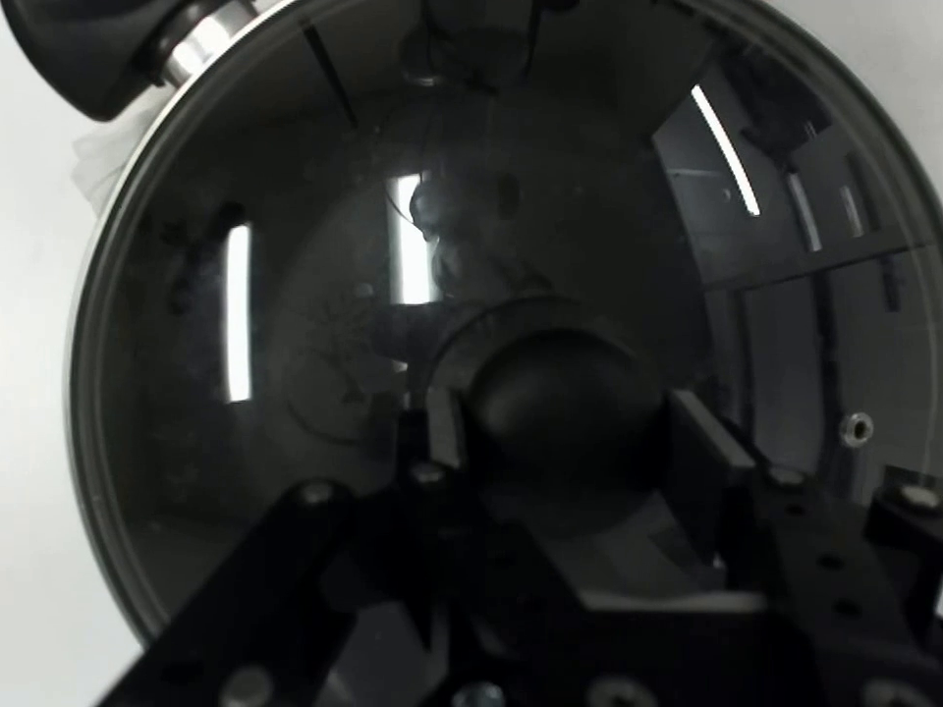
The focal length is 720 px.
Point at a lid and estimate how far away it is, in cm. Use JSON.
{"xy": [337, 224], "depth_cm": 24.3}
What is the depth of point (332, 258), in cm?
24.4
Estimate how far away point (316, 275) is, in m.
0.24
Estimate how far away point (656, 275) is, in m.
0.25
